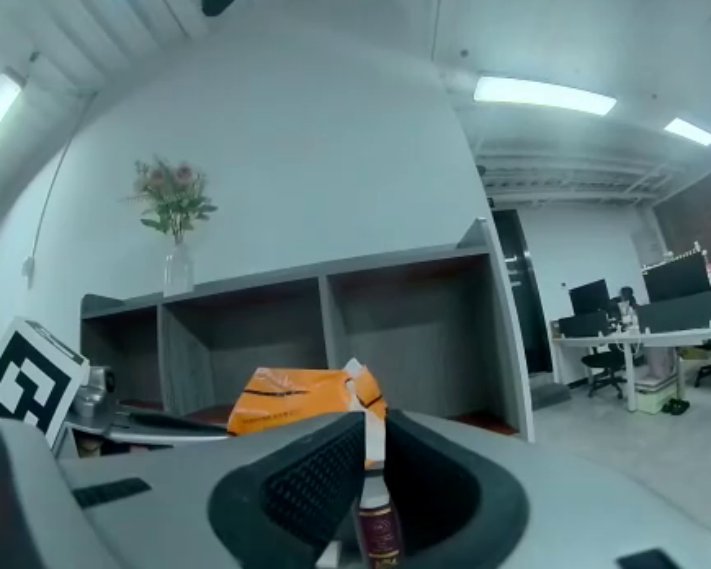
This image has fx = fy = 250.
Say the depth of the pack near <291, 396>. 0.19 metres
what depth is the surface at <553, 247> at 2.94 metres
Give the depth of the surface at <523, 280> relative to the camera. 3.05 metres
